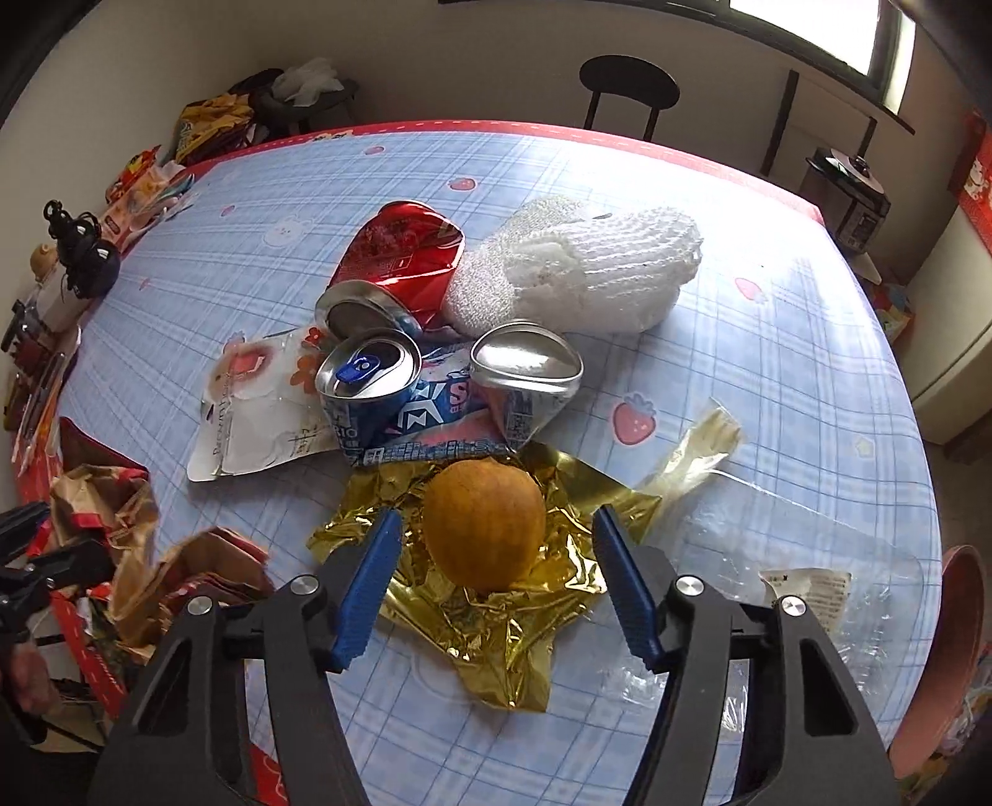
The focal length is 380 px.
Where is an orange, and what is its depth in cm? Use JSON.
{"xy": [483, 526], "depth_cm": 13.1}
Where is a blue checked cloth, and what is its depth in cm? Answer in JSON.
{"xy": [743, 347], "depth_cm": 21.2}
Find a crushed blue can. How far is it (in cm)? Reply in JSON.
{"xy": [371, 384], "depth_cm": 17.2}
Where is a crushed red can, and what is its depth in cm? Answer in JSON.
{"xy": [397, 260], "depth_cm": 22.3}
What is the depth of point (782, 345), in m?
0.21
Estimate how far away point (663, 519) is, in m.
0.17
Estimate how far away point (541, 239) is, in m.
0.18
